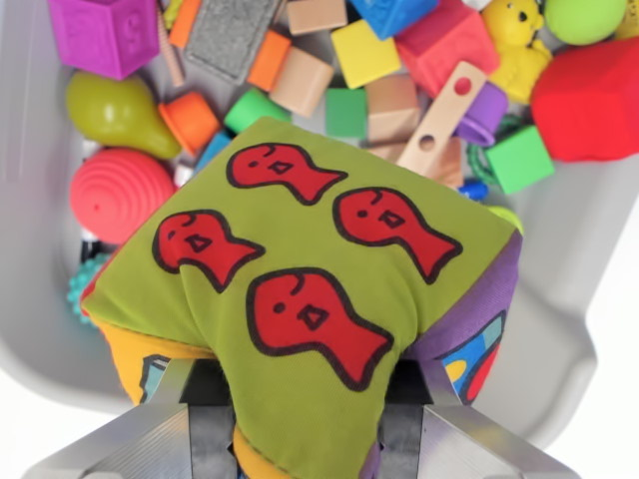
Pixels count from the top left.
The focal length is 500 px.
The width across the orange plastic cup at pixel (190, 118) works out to 3.6 cm.
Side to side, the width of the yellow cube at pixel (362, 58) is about 4.6 cm.
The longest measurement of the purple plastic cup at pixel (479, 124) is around 5.0 cm.
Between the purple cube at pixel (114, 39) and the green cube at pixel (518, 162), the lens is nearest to the purple cube.
